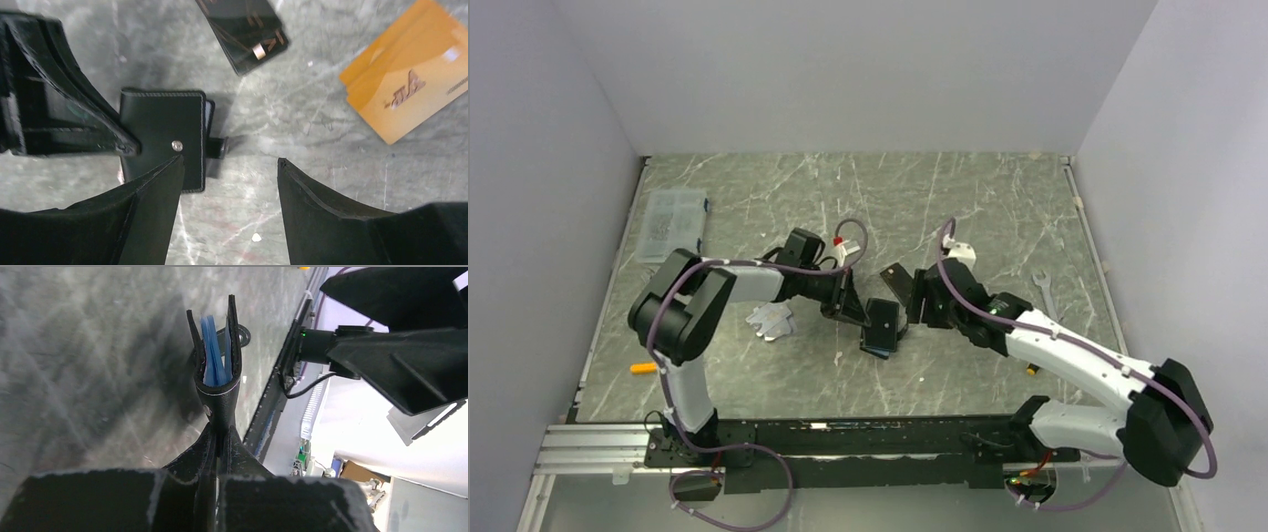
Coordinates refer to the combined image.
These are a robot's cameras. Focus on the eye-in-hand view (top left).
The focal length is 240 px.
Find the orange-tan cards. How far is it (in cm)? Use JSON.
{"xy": [405, 77], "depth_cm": 19.0}
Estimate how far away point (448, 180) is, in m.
0.195
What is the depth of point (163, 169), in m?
0.115
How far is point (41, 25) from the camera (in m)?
0.170
